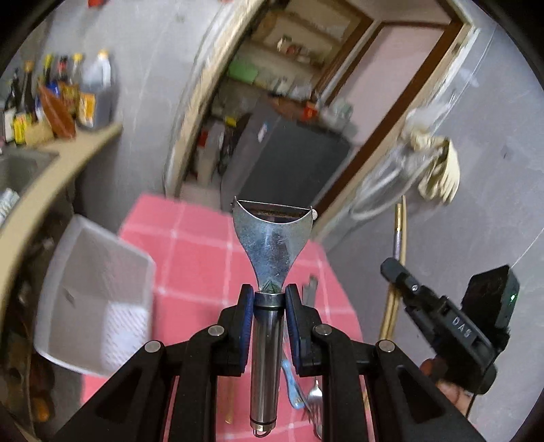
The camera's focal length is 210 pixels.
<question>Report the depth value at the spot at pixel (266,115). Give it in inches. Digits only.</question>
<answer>41.1</answer>
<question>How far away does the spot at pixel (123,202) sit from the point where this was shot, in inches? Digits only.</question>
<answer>27.8</answer>
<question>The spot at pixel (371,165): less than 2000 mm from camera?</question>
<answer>yes</answer>
